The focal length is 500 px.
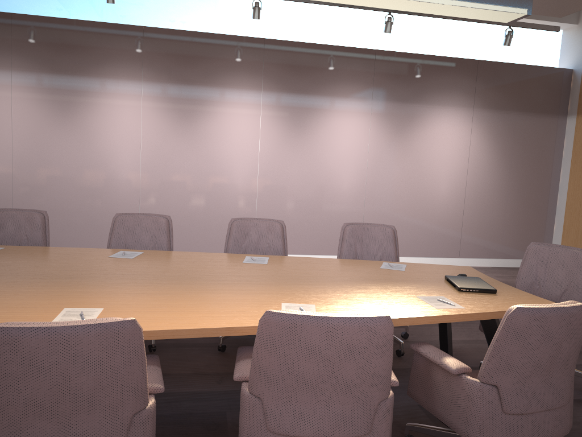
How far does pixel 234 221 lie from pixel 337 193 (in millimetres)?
3127

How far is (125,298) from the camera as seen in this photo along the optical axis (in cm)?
249

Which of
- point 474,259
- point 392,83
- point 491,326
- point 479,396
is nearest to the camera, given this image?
point 479,396

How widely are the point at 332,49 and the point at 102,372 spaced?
6.09 meters

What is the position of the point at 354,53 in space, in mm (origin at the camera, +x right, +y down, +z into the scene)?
(873, -2266, 6942)

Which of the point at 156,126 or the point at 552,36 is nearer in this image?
the point at 156,126

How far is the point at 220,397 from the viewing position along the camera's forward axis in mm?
3098

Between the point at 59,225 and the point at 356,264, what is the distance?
4541 millimetres

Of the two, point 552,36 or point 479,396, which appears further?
point 552,36

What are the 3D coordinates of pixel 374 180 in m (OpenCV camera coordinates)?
(1.20, -0.55, 7.23)

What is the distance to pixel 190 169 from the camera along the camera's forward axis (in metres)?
6.75

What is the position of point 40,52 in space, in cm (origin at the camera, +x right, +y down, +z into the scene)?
(-310, -205, 625)

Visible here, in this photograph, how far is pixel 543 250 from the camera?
12.3 ft

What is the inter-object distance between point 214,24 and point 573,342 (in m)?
6.14

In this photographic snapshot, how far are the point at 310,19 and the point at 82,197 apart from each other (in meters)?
3.95

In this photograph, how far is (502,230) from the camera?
7.69 metres

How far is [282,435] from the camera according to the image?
6.08 ft

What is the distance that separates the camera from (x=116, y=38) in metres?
6.38

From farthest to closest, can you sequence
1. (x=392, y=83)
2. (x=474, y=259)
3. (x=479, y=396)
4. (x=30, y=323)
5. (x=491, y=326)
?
(x=474, y=259), (x=392, y=83), (x=491, y=326), (x=479, y=396), (x=30, y=323)

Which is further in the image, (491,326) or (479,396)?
(491,326)

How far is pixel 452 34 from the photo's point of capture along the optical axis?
750 centimetres

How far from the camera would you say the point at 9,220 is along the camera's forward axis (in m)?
3.98

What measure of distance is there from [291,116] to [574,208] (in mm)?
4383
